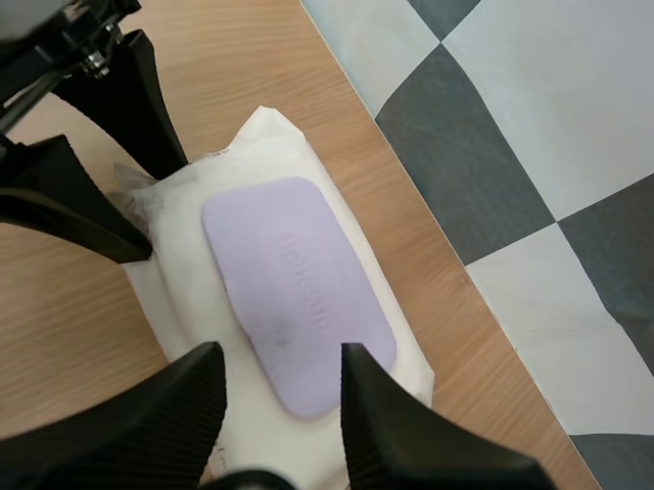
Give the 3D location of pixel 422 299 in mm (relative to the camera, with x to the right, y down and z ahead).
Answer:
(73, 39, 309)

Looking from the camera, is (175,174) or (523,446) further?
(523,446)

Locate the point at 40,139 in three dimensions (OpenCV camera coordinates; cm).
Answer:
(-17.8, -6.8, 24.1)

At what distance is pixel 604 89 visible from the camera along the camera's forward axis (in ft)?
0.711

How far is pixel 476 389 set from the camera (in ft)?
0.976

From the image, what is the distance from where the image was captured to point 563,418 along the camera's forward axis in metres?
0.315

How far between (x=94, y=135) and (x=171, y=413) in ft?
0.778

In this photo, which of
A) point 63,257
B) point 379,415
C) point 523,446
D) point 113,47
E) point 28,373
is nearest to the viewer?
point 379,415

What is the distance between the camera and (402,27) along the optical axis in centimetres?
31.3

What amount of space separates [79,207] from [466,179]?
26.8 cm

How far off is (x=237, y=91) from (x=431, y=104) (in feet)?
0.509

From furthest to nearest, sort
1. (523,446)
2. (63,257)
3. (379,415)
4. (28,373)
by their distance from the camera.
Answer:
1. (523,446)
2. (63,257)
3. (28,373)
4. (379,415)

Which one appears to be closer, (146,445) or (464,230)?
(146,445)

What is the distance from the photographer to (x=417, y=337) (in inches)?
11.59

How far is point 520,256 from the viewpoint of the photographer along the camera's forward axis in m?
0.302

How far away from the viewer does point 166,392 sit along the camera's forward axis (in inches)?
3.23

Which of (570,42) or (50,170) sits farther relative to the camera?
(570,42)

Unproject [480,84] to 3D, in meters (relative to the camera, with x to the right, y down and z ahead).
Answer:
(0.108, -0.118, 0.281)

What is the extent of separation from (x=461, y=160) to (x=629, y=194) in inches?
4.68

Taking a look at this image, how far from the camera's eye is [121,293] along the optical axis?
21.6cm

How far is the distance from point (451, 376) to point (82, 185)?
262mm

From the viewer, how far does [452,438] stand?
62 mm

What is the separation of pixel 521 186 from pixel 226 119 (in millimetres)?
223
